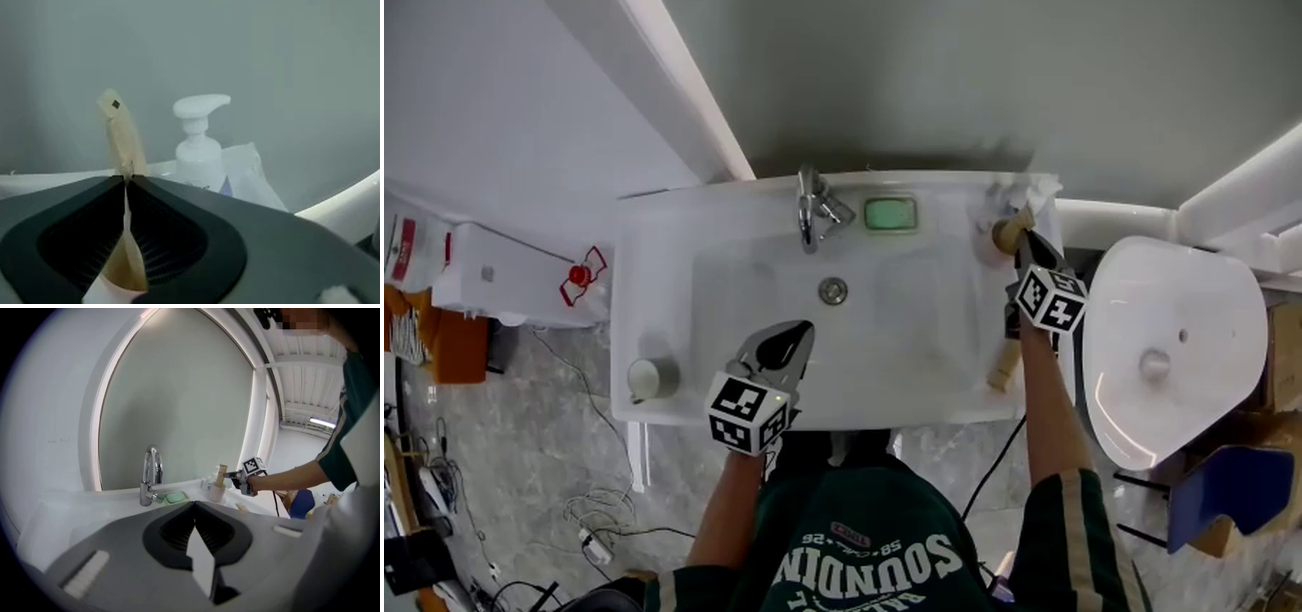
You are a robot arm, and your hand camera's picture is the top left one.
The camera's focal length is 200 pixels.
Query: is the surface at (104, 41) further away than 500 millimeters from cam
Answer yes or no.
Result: No.
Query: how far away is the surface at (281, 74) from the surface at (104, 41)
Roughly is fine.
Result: 38 centimeters.
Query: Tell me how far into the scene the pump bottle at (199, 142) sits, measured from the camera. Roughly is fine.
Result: 20 centimeters.
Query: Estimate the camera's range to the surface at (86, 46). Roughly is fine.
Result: 30 centimeters.
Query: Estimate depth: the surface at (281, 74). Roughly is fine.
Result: 41 centimeters.
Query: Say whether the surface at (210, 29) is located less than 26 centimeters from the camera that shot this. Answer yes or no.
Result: No.
